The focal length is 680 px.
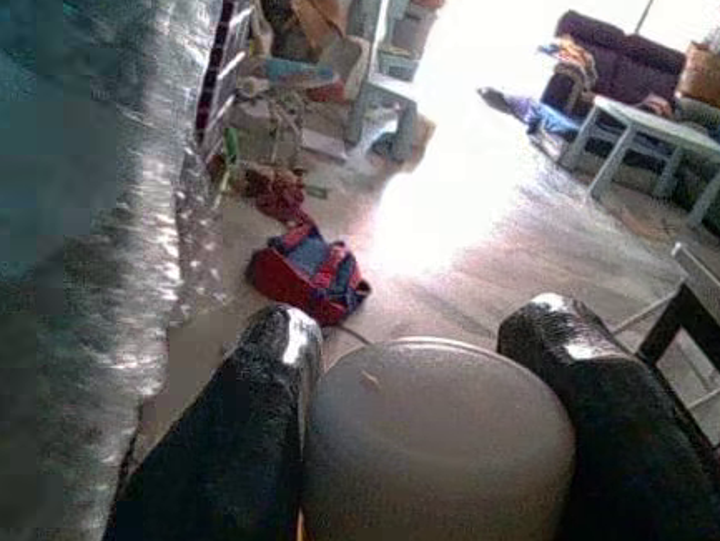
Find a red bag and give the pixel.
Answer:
(308, 272)

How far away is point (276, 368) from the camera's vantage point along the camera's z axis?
0.075 meters

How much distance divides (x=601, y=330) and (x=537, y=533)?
0.030 meters

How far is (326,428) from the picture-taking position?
0.069 meters

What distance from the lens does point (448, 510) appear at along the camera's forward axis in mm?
63

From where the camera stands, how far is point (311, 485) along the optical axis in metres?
0.069

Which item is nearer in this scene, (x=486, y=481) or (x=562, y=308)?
(x=486, y=481)

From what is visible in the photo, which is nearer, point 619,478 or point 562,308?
point 619,478

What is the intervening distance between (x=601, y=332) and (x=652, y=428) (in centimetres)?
2.1

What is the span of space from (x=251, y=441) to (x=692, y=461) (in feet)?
0.133

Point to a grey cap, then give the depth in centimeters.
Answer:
(434,463), 6.4 centimeters

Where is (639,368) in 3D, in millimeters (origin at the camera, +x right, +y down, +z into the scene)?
(30, 11, 73)

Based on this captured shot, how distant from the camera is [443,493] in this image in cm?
6.3

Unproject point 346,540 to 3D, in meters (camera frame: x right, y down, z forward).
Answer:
(-0.001, 0.027, 0.067)

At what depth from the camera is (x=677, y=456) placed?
0.202 feet

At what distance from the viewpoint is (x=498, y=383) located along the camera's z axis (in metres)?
0.073

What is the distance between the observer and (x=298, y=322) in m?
0.089

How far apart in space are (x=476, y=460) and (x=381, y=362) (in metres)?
0.017
